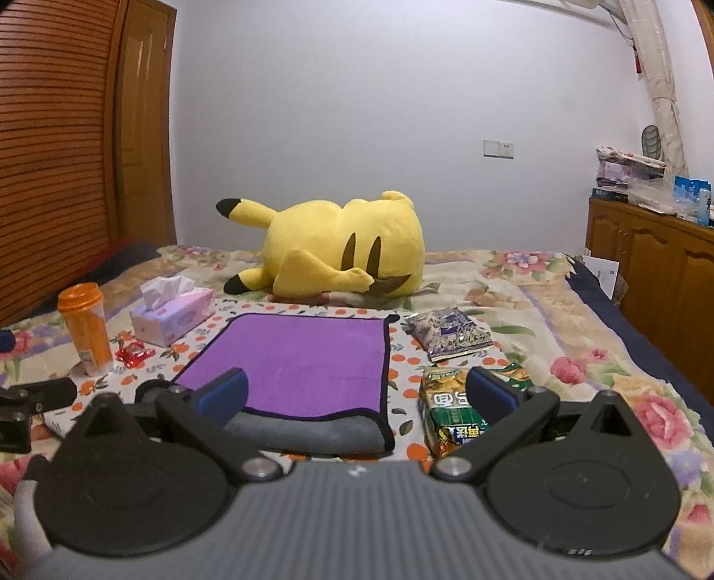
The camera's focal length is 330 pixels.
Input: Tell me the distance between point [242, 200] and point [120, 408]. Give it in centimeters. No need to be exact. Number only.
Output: 78
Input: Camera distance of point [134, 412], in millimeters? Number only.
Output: 75
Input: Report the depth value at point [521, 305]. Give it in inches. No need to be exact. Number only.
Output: 28
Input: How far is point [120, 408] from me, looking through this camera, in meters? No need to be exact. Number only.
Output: 0.07
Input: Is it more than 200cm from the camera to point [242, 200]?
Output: No
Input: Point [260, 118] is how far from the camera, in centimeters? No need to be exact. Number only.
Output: 166
